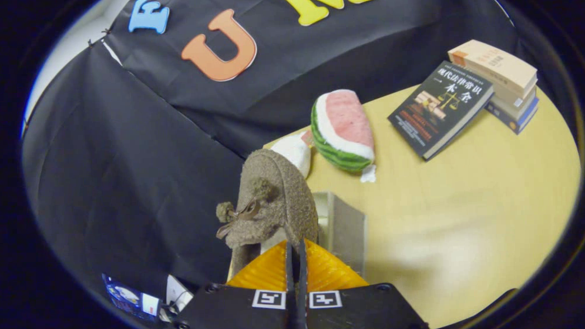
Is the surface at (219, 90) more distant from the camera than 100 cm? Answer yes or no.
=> no
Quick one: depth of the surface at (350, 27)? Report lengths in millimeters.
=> Somewhere near 456 mm.
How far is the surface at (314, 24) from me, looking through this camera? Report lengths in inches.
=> I'd say 18.7 in.
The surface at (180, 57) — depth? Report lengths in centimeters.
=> Depth: 62.6 cm.
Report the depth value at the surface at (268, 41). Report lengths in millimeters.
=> It's about 562 mm away.
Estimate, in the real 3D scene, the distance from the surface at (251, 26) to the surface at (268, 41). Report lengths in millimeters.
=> About 105 mm apart.
